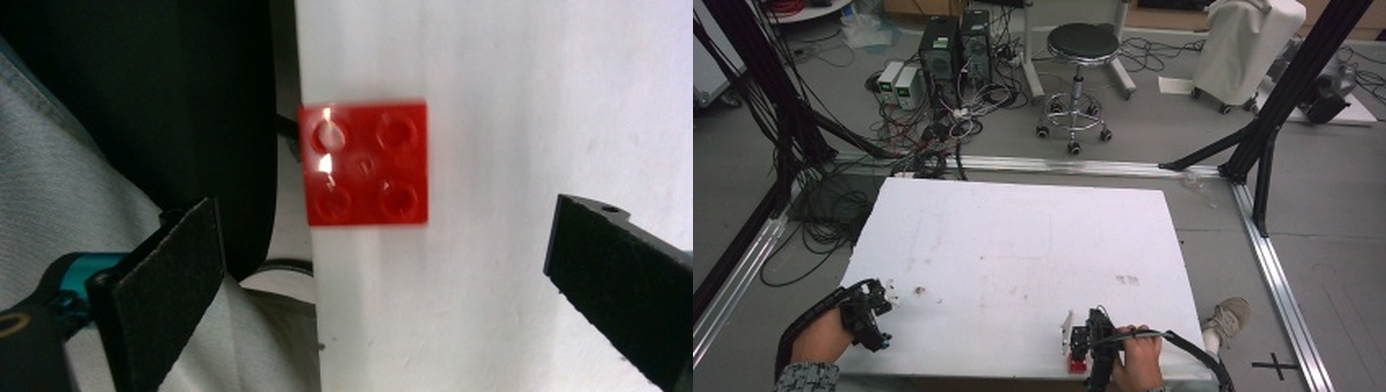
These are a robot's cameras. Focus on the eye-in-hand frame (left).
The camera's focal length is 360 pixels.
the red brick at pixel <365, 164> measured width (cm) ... 3.1
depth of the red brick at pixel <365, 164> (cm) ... 8.8
